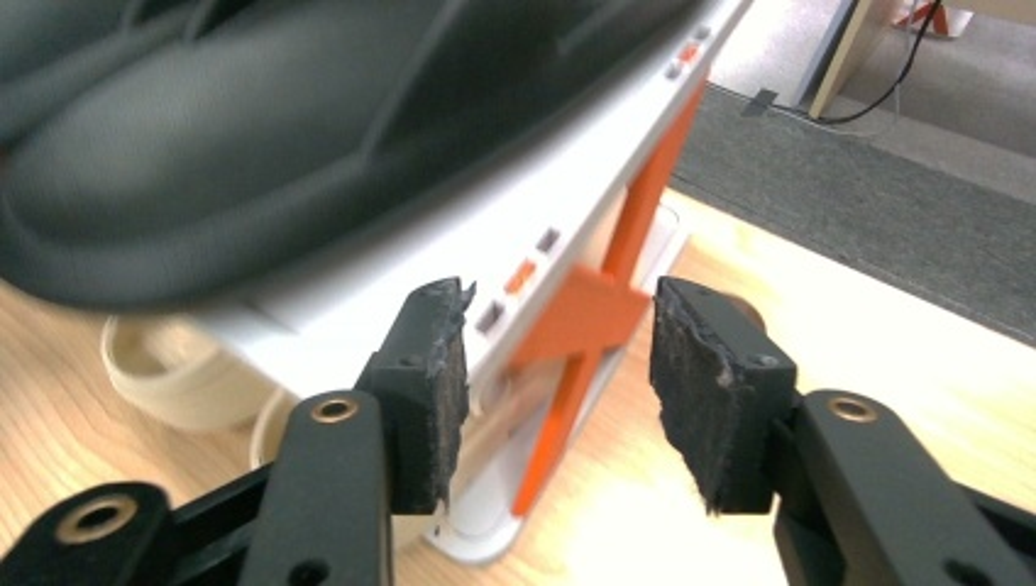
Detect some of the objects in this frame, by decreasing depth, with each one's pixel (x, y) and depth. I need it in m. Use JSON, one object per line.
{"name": "gray carpet", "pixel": [932, 235], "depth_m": 1.148}
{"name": "beige bowl", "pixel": [167, 369], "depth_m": 0.277}
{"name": "white orange rack", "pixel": [563, 245], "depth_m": 0.132}

